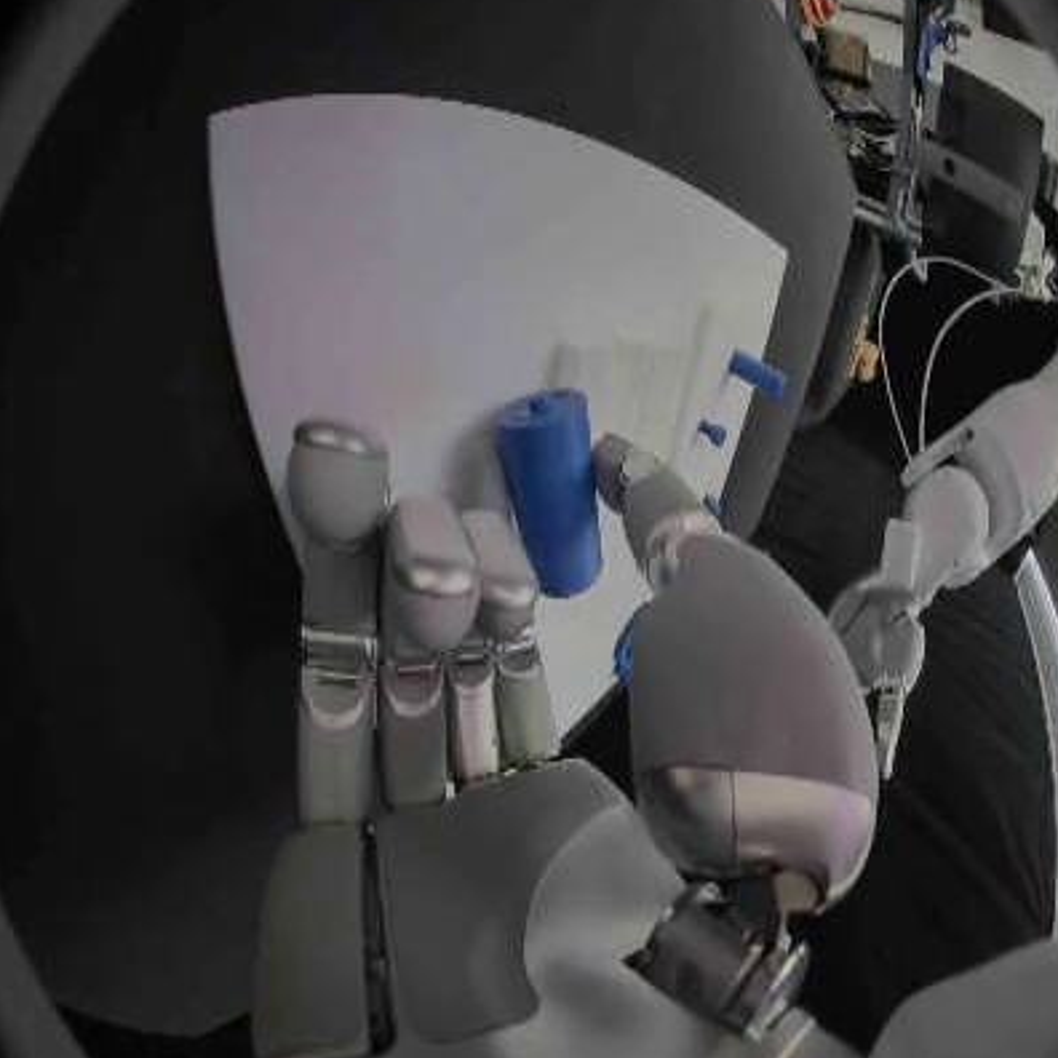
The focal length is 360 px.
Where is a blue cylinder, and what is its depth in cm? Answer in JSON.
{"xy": [543, 439], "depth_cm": 12.8}
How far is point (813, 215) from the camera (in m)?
0.271
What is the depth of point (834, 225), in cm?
33.2
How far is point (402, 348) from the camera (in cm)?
9.7
